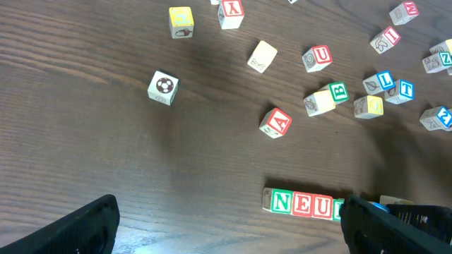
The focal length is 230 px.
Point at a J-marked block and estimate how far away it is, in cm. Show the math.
Location: (162, 89)
Edges: (157, 101), (168, 75)
Span in the image = √((168 − 157)² + (101 − 75)²) = 28 px
Real span ≈ 3.7 cm
Distance from the camera = focal length × real span / span in the image = 230 × 3.7 / 28 = 30.4 cm
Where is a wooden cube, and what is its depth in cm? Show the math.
Location: (181, 16)
Edges: (169, 23), (193, 21)
Span in the image = √((193 − 169)² + (23 − 21)²) = 24 px
Real span ≈ 3.3 cm
Distance from the camera = focal length × real span / span in the image = 230 × 3.3 / 24 = 31.6 cm
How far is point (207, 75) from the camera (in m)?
0.340
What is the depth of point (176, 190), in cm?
29.8
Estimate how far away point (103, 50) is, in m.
0.312
